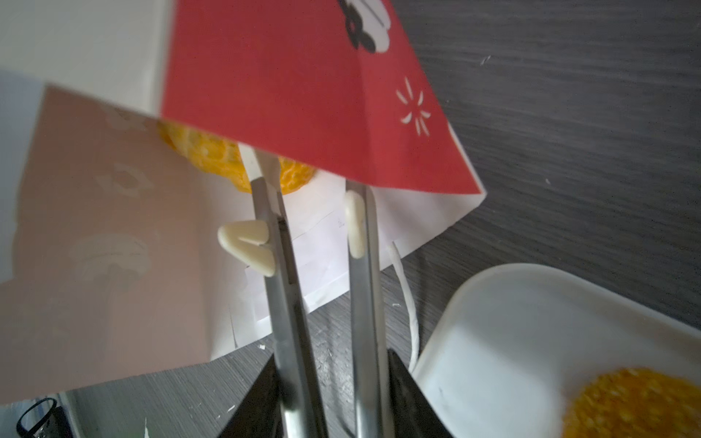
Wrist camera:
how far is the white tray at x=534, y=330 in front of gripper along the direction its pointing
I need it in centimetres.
2.0
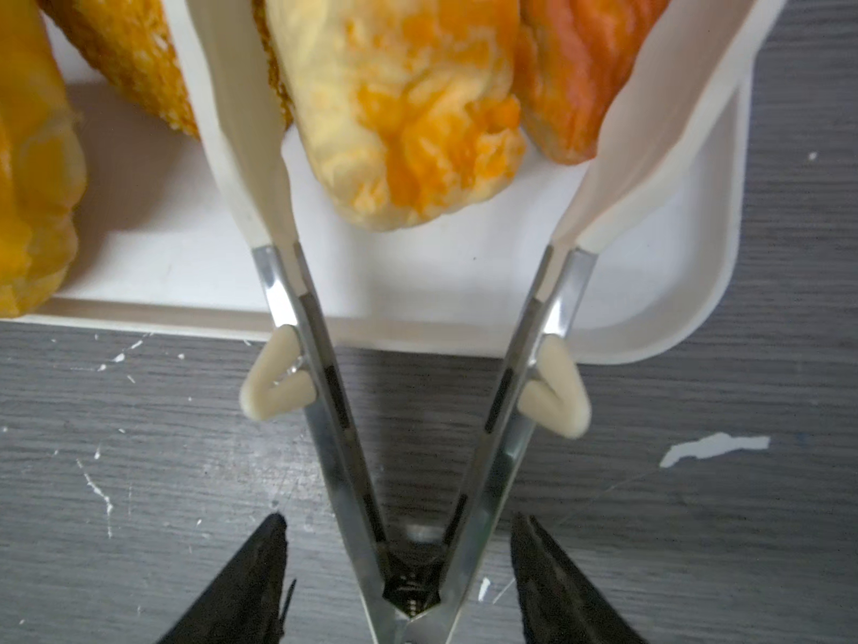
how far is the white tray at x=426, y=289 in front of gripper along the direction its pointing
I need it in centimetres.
5.7
